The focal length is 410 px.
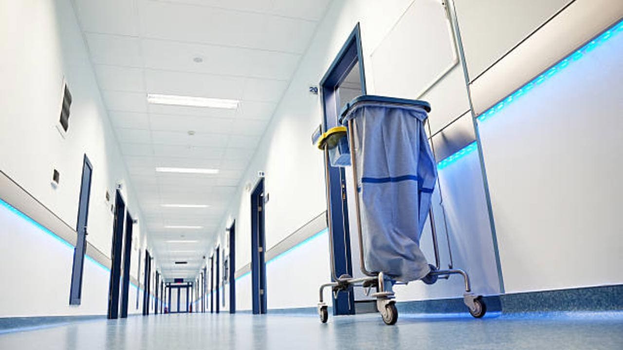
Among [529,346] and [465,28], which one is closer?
[529,346]

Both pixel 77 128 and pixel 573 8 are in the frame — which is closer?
pixel 573 8

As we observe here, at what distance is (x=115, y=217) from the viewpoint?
26.7ft

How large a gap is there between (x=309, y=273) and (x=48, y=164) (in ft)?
9.51

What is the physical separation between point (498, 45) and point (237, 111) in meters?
5.07

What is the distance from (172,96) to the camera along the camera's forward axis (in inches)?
239

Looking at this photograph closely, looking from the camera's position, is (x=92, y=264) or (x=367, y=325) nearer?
(x=367, y=325)

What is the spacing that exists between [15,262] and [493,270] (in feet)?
10.5

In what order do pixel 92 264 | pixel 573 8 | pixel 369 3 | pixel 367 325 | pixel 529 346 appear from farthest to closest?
pixel 92 264
pixel 369 3
pixel 367 325
pixel 573 8
pixel 529 346

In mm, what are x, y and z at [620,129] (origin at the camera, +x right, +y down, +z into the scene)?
(1048, -156, 1386)

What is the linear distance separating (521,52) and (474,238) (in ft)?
3.15

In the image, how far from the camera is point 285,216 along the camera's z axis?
5945mm

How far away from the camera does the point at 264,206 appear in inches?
297

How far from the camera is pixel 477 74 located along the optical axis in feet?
6.95

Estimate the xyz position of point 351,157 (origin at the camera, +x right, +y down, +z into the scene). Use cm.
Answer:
(22, -10, 221)

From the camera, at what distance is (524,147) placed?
1.81 metres

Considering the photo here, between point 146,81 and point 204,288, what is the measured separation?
19.7 metres

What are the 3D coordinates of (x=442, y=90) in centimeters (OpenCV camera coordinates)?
(79, -51, 247)

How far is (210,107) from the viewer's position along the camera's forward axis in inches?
252

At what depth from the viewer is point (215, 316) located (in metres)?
7.07

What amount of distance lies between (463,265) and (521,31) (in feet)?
4.03

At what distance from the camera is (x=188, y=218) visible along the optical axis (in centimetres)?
1339

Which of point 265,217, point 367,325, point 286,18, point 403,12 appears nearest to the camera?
point 367,325
